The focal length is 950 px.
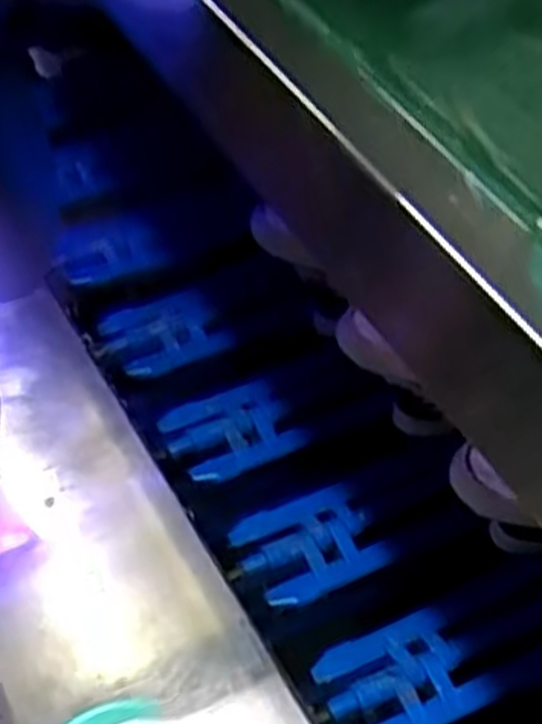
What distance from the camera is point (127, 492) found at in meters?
0.790

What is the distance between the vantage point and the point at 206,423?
2.910 ft

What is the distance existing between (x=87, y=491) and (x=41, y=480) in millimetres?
40

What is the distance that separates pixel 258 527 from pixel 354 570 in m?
0.090

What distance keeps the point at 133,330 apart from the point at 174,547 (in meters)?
0.277

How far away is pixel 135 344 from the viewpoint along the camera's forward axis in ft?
3.122

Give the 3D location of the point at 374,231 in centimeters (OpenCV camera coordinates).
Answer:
(8.1, -10.0, 80.9)

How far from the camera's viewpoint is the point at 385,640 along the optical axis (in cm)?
75.0

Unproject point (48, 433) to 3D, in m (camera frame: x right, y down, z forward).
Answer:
(-0.203, 0.066, 0.852)

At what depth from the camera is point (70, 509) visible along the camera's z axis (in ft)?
2.594

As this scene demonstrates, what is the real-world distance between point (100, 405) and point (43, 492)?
109 mm

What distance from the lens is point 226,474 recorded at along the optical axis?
2.827ft

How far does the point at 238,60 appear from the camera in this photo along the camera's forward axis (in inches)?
40.06

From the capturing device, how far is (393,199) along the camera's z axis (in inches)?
30.81

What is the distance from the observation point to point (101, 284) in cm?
104.4

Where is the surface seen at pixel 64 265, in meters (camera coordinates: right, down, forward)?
(-0.221, -0.099, 1.027)

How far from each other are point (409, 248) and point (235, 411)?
215mm
